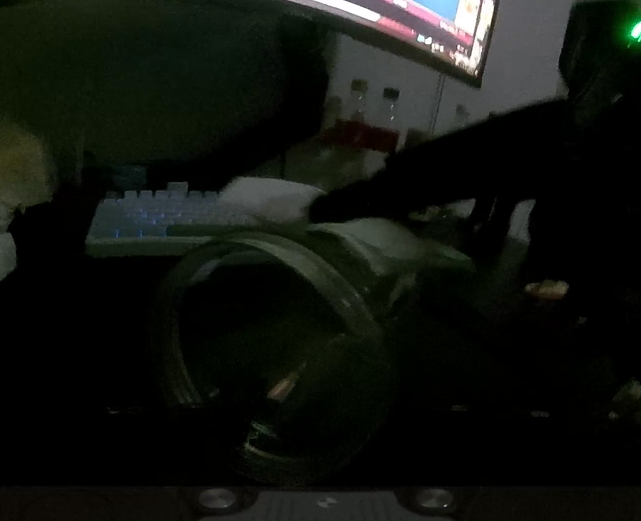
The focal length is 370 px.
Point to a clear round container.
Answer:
(276,350)

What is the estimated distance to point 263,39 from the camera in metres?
0.498

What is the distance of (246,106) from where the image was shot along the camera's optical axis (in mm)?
536

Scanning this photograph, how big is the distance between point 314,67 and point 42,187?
1.430 feet

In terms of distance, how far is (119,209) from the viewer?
0.353 metres

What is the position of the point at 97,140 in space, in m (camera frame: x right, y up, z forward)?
(-0.342, 0.192, 0.478)

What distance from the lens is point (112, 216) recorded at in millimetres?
334

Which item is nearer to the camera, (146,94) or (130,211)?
(130,211)

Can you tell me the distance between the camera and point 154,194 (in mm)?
406

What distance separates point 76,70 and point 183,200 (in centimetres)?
31.3

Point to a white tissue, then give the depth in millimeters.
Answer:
(270, 198), 181 millimeters

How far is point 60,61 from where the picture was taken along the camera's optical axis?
40.0 centimetres

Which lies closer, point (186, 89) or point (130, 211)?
point (130, 211)

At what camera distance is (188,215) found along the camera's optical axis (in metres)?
0.367

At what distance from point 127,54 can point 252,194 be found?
459 mm

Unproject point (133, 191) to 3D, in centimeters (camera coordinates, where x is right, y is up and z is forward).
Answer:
(-22.3, 8.6, 40.0)

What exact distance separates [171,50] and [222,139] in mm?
170

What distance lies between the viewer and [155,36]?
17.39 inches
